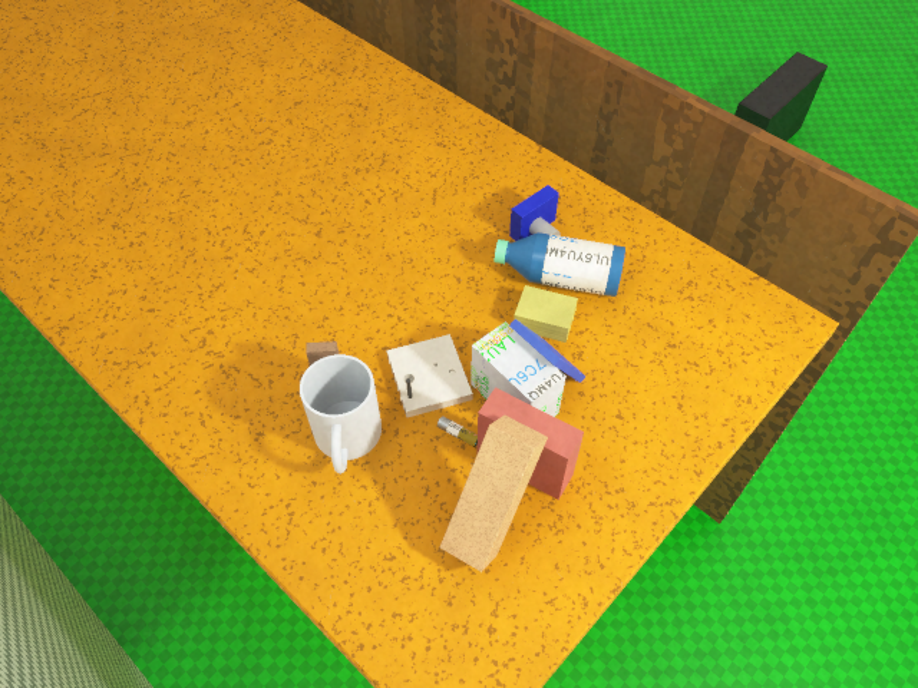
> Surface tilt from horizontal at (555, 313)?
Around 0 degrees.
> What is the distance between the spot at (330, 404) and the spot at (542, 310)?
Around 279 mm.
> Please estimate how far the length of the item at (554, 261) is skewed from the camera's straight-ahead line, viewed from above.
Around 76 degrees.
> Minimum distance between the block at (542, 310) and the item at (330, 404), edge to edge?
Around 202 mm.
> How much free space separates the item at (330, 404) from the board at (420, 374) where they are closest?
Around 30 mm.
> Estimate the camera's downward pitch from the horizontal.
Around 55 degrees.
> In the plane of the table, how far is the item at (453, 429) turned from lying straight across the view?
Around 32 degrees.
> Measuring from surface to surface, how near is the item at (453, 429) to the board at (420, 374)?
Around 16 mm.
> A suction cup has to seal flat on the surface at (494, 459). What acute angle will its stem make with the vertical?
Around 48 degrees.
